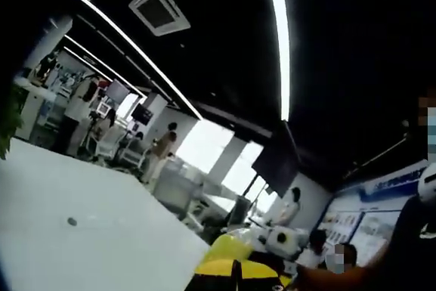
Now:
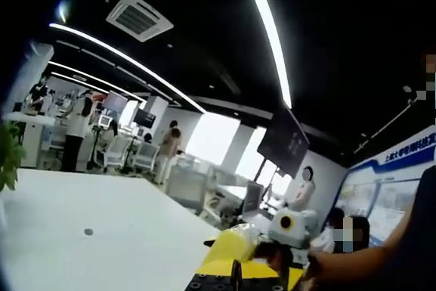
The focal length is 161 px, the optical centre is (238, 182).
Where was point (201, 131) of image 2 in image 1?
[193, 137]
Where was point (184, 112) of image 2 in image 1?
[181, 115]
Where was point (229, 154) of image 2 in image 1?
[218, 164]
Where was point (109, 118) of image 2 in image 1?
[108, 107]
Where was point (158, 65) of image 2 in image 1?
[165, 63]
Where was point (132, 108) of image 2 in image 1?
[131, 101]
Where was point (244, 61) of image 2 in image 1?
[250, 75]
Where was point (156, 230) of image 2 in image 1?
[140, 230]
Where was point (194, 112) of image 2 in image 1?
[191, 116]
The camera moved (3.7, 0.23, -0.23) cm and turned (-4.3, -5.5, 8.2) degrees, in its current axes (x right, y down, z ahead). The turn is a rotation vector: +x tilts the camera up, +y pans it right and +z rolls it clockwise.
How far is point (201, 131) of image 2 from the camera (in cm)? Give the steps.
Same point in image 1: (193, 137)
Lens distortion: small
Without the rotation = (193, 137) rotated by (4.3, 5.5, -8.2) degrees = (202, 131)
Parallax in x = 202 - 201 = 1 px, too small to triangulate
Depth ≈ 531.8 cm
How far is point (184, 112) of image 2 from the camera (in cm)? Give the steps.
Same point in image 1: (181, 115)
Lens distortion: too large to triangulate
Depth ≈ 553.2 cm
